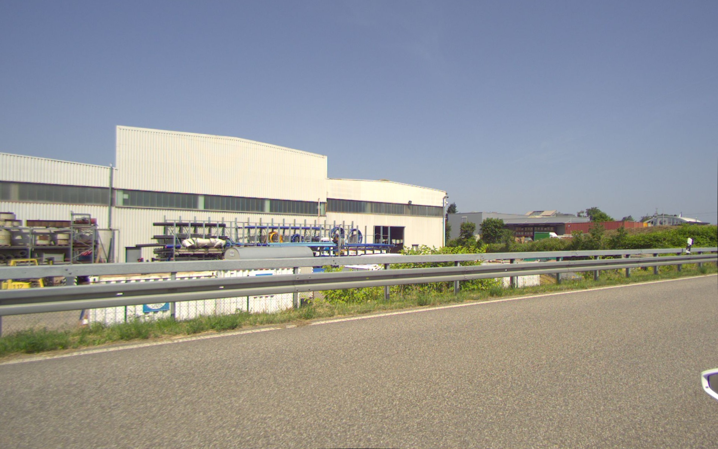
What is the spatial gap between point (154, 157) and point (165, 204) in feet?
13.3

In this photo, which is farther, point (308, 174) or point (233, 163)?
point (308, 174)

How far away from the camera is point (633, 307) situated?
23.1 ft

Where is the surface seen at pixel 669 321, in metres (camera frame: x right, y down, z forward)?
(5.07, 1.50, 6.08)

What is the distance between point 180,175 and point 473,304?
33.4m

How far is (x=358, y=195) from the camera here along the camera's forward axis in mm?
45110

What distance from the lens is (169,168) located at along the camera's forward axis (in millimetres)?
33438

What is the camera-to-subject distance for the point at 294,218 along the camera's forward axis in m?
40.4

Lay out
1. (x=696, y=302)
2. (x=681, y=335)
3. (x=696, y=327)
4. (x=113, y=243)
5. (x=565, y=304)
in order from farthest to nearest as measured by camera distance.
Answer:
(x=113, y=243) > (x=696, y=302) > (x=565, y=304) > (x=696, y=327) > (x=681, y=335)

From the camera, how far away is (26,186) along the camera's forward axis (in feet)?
91.8

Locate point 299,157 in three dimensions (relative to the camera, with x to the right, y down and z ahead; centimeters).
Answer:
(-687, -741, 4068)

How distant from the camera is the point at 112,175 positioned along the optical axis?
102 feet

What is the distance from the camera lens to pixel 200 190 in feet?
115

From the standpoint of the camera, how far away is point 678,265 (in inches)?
599

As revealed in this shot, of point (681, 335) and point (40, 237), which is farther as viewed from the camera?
point (40, 237)

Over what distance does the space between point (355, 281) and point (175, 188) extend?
3200 centimetres

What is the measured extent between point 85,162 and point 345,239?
77.1 feet

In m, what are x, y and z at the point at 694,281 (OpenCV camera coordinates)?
(9.74, 1.53, 10.79)

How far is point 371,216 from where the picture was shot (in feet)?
152

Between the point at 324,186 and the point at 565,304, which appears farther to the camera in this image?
the point at 324,186

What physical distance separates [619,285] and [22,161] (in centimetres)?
3765

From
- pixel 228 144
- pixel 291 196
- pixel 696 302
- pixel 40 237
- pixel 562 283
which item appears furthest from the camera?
pixel 291 196

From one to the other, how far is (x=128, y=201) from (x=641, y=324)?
35.8 metres
